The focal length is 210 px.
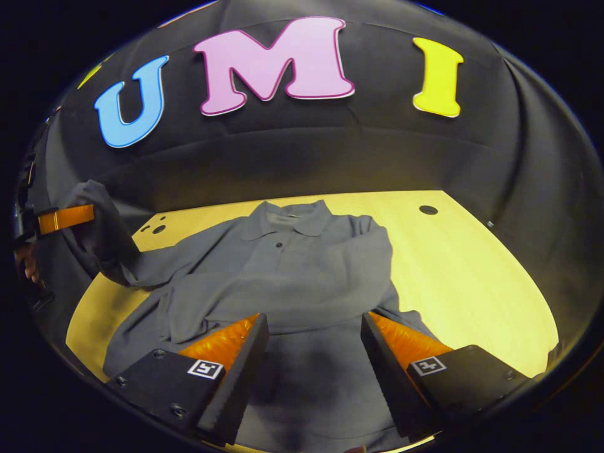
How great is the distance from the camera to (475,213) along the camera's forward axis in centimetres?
57.5

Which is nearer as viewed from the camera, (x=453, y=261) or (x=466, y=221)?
(x=453, y=261)

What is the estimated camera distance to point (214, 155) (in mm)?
494

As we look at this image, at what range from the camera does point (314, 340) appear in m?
0.219

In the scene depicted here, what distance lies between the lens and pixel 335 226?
0.458 meters

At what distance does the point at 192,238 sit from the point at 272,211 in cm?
22.7

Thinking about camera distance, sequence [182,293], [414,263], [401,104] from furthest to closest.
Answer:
[401,104] > [414,263] > [182,293]

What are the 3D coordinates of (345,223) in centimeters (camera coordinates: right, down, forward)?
(9.9, -0.8, 45.9)

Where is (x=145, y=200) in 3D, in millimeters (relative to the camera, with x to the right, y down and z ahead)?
(-548, -108, 548)

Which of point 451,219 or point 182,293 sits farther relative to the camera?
point 451,219

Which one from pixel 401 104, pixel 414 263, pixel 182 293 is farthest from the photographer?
pixel 401 104

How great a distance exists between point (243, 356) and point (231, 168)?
0.553m

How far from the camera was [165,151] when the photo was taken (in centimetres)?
45.5

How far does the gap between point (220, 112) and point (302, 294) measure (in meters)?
0.487

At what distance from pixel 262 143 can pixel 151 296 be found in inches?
18.67

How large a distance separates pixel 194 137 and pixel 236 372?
58.0cm

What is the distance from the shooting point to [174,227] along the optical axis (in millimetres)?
568

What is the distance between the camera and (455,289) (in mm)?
256

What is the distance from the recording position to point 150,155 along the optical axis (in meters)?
0.439

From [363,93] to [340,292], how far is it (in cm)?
49.0

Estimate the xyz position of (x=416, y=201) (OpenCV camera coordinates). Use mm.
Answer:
(347, -88, 541)

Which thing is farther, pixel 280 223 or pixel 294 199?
pixel 294 199

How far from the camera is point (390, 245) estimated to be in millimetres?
342
